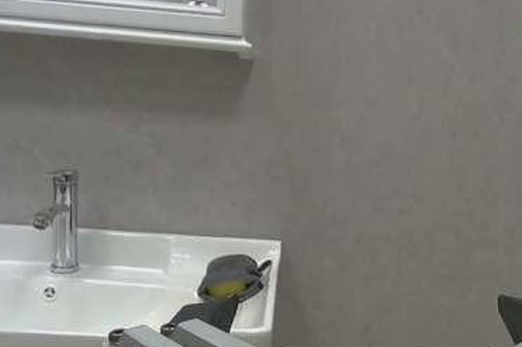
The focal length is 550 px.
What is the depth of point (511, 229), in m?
1.185
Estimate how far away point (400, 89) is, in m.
1.141
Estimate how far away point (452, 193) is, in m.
1.168
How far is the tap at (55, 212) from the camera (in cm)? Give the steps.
Real span ~ 19.2 cm
Opposite edges: (55, 172), (55, 273)
Span in the image = 273 - 172 = 101 px
Distance from the camera = focal length * real span / span in the image = 550 * 19.2 / 101 = 104.6 cm
